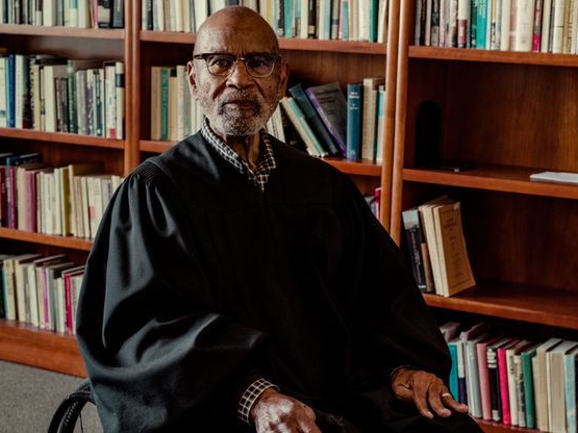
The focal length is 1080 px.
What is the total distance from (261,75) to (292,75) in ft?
4.62

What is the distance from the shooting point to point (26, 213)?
412 centimetres

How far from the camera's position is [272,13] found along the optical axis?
3506 mm

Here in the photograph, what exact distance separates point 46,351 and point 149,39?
50.2 inches

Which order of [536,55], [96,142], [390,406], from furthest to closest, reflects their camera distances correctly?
[96,142] → [536,55] → [390,406]

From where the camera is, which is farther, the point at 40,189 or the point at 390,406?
the point at 40,189

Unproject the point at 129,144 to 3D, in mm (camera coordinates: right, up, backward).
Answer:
(-562, 255, -3803)

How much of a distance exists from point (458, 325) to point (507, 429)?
0.37 m

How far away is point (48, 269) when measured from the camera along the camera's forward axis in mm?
4136

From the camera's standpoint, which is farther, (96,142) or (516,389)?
(96,142)

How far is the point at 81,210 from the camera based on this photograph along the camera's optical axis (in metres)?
4.02

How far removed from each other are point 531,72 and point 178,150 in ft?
4.76

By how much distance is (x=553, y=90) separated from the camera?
335 centimetres

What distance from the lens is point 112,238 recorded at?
7.31 feet

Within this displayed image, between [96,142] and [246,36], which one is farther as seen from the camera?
[96,142]

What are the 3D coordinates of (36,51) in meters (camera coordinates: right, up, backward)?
(-1.00, 0.66, -4.30)

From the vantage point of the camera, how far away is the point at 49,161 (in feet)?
14.2

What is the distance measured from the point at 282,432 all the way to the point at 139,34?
6.81 feet

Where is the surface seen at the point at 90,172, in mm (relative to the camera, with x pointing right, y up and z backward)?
(-763, 170, -4138)

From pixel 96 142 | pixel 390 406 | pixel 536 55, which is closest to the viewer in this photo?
pixel 390 406

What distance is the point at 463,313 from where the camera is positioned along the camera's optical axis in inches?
142

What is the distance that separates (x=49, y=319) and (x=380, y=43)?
1736mm

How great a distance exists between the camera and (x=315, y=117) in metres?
3.52
